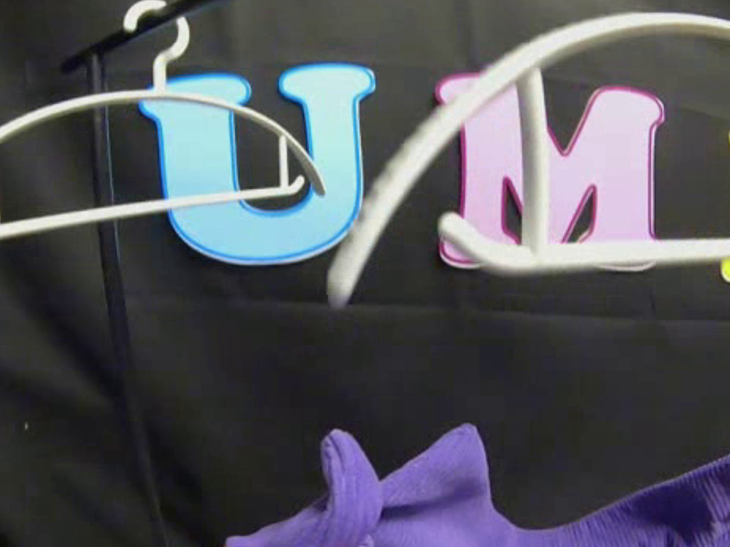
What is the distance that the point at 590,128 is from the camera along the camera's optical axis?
63.7cm

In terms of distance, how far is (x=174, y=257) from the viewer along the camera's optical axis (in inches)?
26.38

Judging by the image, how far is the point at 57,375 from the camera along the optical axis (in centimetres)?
72.1

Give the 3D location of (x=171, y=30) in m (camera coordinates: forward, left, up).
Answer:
(0.619, 0.256, 0.412)

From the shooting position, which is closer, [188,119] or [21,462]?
[188,119]

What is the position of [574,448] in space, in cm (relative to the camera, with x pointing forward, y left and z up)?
(66.7, -32.7, -27.9)

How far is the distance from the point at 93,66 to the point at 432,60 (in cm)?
44.8

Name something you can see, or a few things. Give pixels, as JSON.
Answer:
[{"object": "purple ribbed garment", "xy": [585, 543]}]

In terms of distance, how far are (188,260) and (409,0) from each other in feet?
1.776

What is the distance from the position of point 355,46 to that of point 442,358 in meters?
0.507

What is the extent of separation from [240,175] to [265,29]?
0.823ft

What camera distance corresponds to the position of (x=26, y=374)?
712mm

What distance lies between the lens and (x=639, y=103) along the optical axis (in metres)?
0.622

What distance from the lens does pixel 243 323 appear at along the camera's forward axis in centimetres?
70.2

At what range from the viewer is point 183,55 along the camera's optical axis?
0.633 metres

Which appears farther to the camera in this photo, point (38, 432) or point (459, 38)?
point (38, 432)

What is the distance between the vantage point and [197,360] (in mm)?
712
